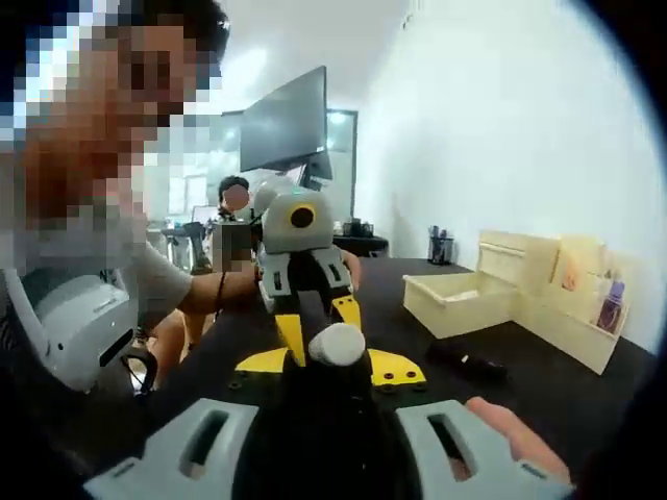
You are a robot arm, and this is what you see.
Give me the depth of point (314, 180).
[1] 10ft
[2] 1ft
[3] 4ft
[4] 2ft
[3] 4ft
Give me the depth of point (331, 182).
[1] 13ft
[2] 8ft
[2] 8ft
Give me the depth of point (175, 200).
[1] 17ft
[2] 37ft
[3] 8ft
[3] 8ft
